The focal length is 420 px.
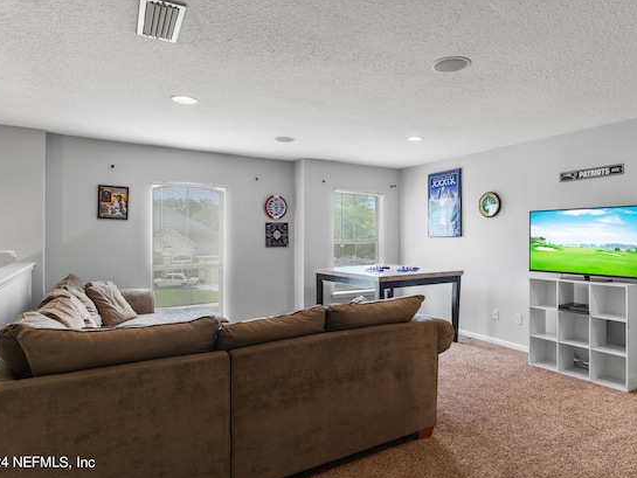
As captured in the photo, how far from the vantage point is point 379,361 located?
2432 mm

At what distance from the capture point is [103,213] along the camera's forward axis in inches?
187

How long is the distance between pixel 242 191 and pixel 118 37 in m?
3.27

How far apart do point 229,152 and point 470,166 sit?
121 inches

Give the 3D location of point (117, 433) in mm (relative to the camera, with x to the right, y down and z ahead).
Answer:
(-827, 801, 1788)

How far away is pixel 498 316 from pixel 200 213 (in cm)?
386

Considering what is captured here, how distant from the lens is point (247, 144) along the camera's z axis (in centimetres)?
486

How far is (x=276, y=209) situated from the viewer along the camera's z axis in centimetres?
576

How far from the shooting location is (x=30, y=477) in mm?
1649

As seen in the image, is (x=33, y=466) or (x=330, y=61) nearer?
(x=33, y=466)

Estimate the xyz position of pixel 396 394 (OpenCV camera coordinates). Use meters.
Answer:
(0.47, 0.92, 2.48)

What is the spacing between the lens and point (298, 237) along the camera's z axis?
19.0 feet

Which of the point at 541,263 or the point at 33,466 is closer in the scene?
the point at 33,466

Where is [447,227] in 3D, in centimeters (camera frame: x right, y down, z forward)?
(174, -16, 560)

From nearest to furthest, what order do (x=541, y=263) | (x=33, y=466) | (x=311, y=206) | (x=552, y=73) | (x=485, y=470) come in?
(x=33, y=466)
(x=485, y=470)
(x=552, y=73)
(x=541, y=263)
(x=311, y=206)

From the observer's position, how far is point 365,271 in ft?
16.0

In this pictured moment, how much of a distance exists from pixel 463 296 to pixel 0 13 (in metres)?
5.11

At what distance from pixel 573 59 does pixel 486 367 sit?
9.36ft

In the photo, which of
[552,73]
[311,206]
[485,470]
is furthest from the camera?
[311,206]

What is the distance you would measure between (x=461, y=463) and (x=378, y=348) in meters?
0.77

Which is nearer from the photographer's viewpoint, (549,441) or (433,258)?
(549,441)

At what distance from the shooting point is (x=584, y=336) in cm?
393

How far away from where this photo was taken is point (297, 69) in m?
2.71
